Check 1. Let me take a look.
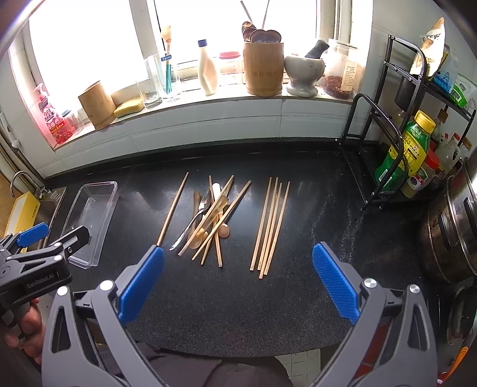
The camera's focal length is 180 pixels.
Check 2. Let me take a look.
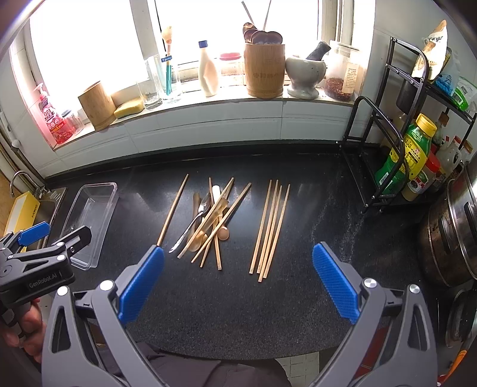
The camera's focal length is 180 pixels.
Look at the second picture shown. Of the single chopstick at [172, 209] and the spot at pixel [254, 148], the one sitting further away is the spot at pixel [254, 148].
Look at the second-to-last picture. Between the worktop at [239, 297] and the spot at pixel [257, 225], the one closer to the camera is the worktop at [239, 297].
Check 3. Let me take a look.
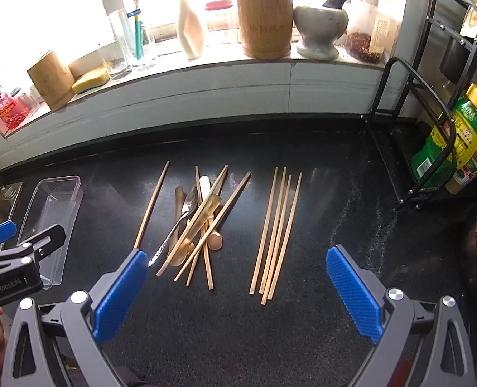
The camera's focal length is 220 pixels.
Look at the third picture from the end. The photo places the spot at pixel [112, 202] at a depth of 463 millimeters.
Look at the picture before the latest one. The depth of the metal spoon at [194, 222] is 403 millimeters.
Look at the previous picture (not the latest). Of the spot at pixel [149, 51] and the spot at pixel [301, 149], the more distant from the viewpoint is the spot at pixel [301, 149].
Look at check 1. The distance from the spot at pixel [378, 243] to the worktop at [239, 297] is 347 millimeters.
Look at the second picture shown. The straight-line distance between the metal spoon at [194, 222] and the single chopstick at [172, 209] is 75 millimeters.
